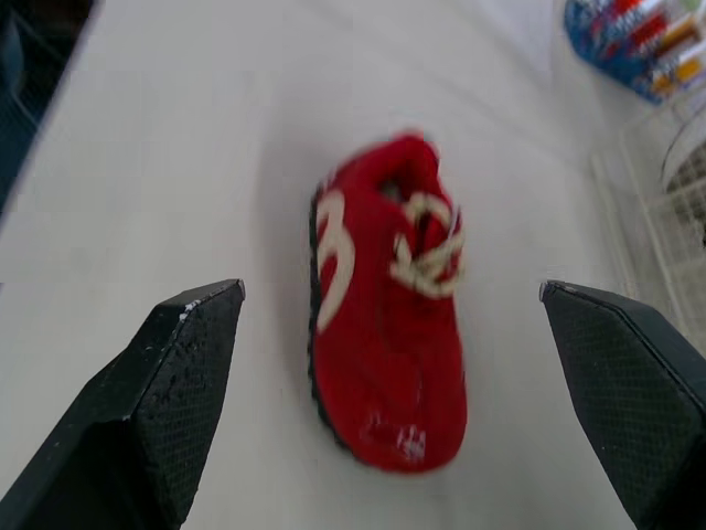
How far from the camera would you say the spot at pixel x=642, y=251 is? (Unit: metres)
I'd estimate 0.453 m.

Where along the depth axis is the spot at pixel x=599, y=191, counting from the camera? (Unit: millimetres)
It's about 455 mm away.

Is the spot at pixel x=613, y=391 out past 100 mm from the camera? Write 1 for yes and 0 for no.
0

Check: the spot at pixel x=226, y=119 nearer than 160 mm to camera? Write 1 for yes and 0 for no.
0

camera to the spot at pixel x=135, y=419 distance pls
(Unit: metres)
0.056 m from the camera.

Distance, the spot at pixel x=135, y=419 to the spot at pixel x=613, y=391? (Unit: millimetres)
Best guess: 75 mm.

